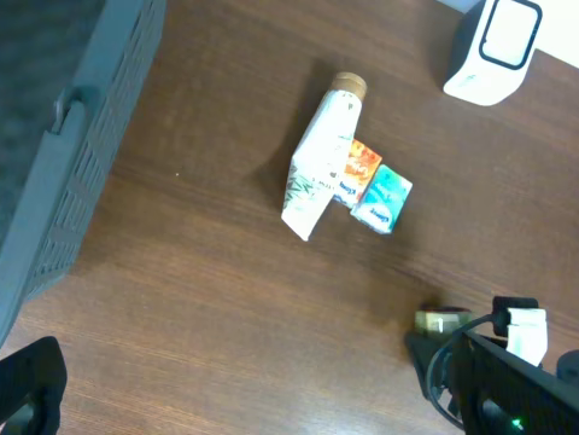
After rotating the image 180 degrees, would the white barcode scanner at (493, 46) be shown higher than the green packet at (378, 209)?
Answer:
no
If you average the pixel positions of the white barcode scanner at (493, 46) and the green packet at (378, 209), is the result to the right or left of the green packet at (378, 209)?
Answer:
right
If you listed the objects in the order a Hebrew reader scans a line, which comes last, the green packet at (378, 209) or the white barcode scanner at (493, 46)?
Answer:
the green packet
